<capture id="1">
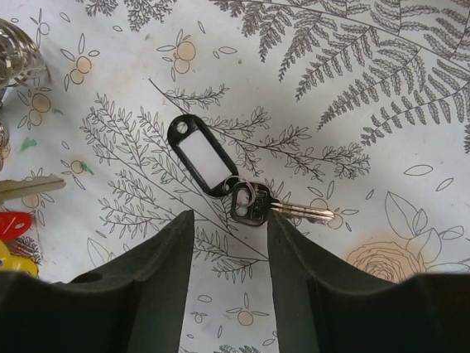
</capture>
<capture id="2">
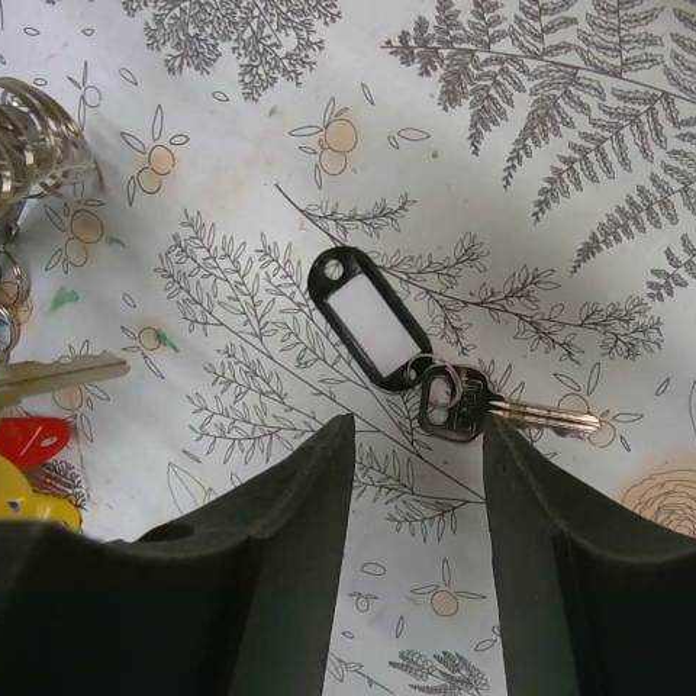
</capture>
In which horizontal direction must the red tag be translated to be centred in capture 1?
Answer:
Right.
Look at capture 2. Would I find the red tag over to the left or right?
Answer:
Left.
